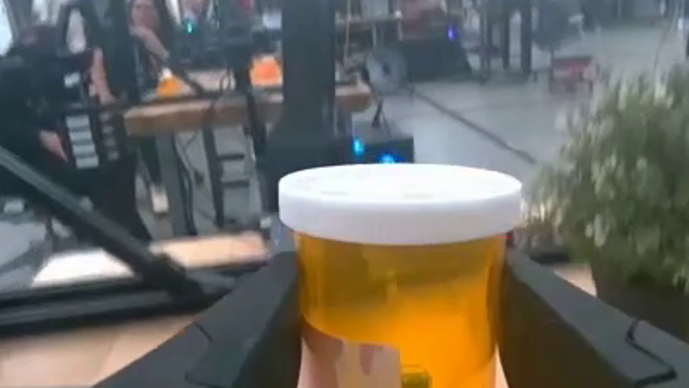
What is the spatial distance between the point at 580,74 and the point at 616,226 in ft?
15.343

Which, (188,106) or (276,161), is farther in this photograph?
(188,106)

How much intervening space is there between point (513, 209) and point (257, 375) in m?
0.049

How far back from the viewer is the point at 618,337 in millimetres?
69

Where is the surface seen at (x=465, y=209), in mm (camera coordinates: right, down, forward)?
(19, 2, 86)

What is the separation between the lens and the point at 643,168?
32.6 cm

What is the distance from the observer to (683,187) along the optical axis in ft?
1.046

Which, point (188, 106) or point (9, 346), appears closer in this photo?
point (9, 346)

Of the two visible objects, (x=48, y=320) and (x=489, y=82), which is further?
(x=489, y=82)

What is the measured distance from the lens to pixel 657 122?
0.337 metres

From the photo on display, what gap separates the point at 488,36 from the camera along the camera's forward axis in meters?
4.507

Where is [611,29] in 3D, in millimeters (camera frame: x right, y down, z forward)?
(2156, -1325, 4423)

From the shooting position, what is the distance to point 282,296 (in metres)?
0.084

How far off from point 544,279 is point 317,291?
0.122 feet

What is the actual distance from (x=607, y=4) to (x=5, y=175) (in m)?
4.786

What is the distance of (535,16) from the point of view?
4422 millimetres

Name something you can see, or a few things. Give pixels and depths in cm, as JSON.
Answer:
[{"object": "pill bottle", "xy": [399, 332], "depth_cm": 9.0}]

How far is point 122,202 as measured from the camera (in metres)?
1.851
